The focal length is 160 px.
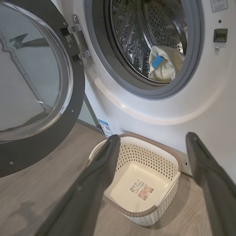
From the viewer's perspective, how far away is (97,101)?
25.99 inches

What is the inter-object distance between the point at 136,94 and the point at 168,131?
0.494 ft

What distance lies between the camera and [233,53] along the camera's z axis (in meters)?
0.233

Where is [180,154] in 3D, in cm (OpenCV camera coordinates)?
(20.0, 11.9, 49.1)

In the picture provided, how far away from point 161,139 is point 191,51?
30.5 centimetres

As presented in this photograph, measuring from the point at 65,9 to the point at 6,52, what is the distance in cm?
19.2

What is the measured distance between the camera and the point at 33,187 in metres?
0.777

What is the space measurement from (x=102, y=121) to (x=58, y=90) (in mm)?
269

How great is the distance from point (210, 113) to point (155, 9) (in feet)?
1.692

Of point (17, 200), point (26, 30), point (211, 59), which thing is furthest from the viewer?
point (17, 200)

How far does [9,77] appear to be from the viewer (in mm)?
461

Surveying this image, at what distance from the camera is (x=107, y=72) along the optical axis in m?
0.534

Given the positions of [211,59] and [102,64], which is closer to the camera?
[211,59]

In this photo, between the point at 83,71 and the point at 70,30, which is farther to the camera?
the point at 83,71

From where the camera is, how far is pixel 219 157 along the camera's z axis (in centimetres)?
37.9

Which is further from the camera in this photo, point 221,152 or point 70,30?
point 70,30

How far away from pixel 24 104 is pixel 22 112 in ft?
0.071

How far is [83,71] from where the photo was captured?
1.804ft

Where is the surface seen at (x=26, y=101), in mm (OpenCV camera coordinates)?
(-250, -45, 501)

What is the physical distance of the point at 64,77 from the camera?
52.1 cm

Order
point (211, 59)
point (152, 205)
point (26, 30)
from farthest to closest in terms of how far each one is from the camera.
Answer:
point (152, 205) > point (26, 30) > point (211, 59)

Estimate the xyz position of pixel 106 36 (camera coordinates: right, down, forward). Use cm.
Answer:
(-3.4, -24.2, 48.7)

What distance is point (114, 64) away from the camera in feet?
1.659
